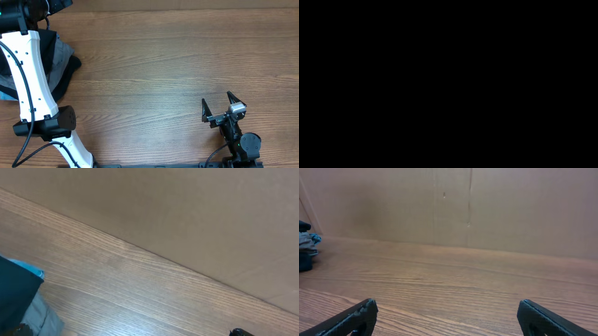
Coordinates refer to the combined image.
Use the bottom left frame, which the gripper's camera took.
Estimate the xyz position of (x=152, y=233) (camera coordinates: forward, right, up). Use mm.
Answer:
(491, 5, 43)

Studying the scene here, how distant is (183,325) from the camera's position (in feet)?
1.675

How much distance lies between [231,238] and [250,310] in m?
0.283

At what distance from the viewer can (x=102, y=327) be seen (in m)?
0.441

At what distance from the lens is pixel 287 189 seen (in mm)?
321

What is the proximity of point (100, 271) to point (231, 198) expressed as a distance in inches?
12.55

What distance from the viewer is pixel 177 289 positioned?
1.792ft

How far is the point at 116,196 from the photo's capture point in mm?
415

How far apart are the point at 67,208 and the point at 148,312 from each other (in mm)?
322

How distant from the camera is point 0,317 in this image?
26.8 centimetres

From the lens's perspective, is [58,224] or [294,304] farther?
[294,304]

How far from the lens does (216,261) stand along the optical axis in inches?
20.45

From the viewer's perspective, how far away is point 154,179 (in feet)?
1.173

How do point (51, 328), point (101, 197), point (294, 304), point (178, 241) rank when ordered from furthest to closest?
point (294, 304), point (178, 241), point (101, 197), point (51, 328)

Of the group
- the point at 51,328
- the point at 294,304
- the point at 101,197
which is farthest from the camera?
the point at 294,304

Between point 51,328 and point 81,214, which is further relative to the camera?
point 81,214

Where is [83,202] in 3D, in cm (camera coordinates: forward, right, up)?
(45.5, -14.8, 11.0)

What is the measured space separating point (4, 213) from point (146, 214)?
34.2 centimetres

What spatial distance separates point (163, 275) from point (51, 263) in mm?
281

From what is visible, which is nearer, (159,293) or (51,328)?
(51,328)

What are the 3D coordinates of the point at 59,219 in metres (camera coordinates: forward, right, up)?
(0.511, -0.230, 0.084)

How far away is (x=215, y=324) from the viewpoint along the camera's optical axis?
1.781ft

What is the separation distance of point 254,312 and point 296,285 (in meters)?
0.132
